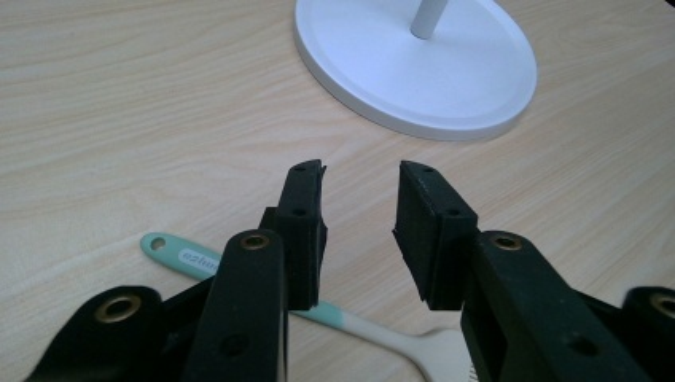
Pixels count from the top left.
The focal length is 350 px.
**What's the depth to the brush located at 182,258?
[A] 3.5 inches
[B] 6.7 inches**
[B]

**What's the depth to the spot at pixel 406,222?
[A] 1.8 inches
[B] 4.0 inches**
[B]

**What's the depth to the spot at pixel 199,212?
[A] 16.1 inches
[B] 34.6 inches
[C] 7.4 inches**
[C]

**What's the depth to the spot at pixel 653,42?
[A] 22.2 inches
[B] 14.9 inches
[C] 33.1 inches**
[B]

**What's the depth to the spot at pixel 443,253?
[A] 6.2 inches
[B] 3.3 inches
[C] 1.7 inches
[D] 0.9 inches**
[B]

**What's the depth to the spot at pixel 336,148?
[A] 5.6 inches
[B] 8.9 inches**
[B]

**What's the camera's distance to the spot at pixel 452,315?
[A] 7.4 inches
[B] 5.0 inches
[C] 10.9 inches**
[A]

